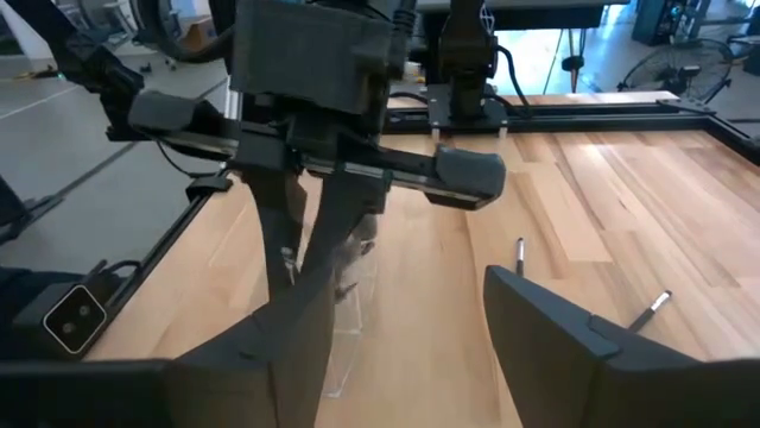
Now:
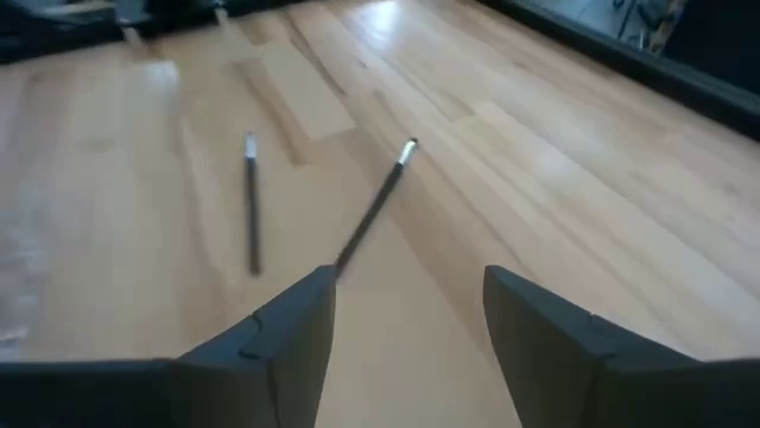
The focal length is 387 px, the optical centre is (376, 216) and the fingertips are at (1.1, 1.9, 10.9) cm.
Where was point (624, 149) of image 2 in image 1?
out of view
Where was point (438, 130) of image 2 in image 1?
[695, 289]
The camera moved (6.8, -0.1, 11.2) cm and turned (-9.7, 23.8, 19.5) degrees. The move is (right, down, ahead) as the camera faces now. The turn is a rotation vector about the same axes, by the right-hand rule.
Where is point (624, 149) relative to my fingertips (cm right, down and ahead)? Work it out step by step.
Match in image 1: out of view, so can't triangulate
Depth ≈ 28.8 cm
Right of the camera ≈ 18.6 cm
Down from the camera ≈ -5.1 cm
From the fingertips = (right, down, depth) - fingertips = (18.6, -5.1, 28.8) - (1.1, 1.9, 10.9) = (17.5, -7.0, 17.9) cm
Is that point where the fingertips would close? no
